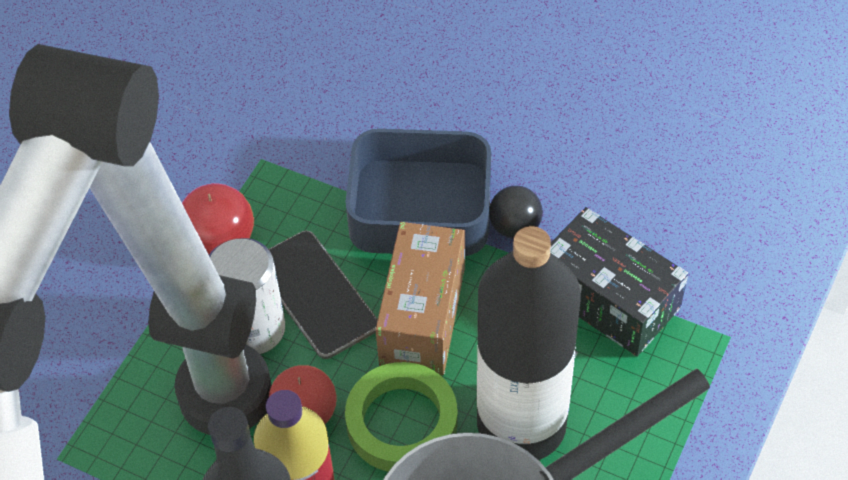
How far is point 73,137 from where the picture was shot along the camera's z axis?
101.4 cm

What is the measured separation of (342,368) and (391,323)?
90 mm

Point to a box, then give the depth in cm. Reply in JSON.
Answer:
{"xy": [421, 296], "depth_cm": 149.8}

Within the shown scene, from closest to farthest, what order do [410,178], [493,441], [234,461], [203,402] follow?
[234,461], [493,441], [203,402], [410,178]

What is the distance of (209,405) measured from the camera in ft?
4.847

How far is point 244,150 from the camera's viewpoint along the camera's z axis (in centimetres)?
170.2

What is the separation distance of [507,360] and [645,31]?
2.008 ft

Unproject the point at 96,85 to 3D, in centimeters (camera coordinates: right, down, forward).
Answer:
(-21.6, -10.2, 100.5)

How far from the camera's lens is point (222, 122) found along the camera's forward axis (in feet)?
5.661

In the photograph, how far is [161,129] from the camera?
172.2 centimetres

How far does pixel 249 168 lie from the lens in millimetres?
1687

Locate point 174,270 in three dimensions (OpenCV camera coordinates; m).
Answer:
(-0.203, 0.025, 1.240)

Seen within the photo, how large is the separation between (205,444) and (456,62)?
55.1 cm

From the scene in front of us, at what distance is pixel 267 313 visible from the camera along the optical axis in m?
1.496

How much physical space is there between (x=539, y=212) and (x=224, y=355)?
0.393 metres

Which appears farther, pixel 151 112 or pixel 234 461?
pixel 234 461

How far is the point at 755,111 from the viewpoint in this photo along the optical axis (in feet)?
5.627

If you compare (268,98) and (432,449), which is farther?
(268,98)
